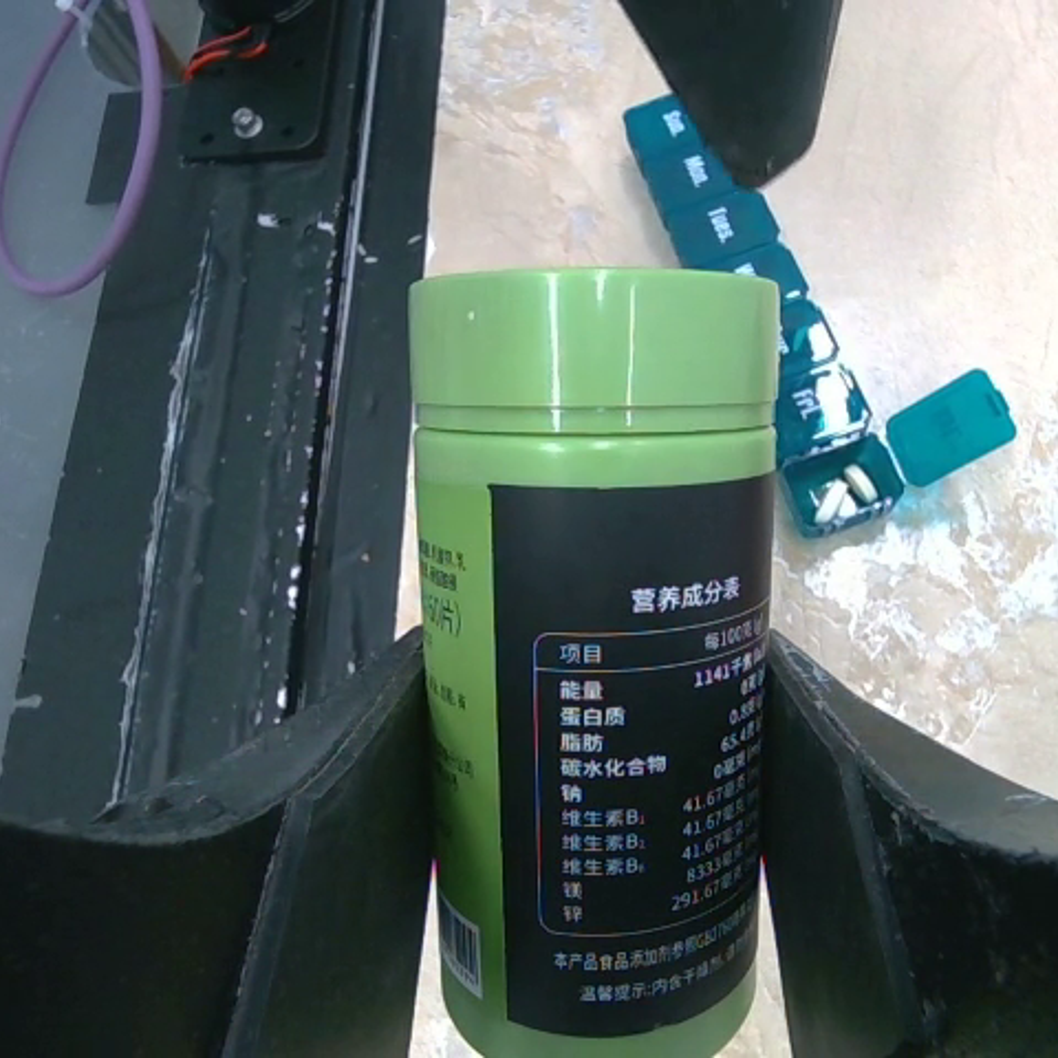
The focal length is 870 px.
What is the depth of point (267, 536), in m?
0.349
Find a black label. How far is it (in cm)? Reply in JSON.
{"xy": [631, 594], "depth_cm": 10.1}
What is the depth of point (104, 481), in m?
0.361
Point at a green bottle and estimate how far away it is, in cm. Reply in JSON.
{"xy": [594, 441], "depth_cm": 9.7}
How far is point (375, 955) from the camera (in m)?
0.098
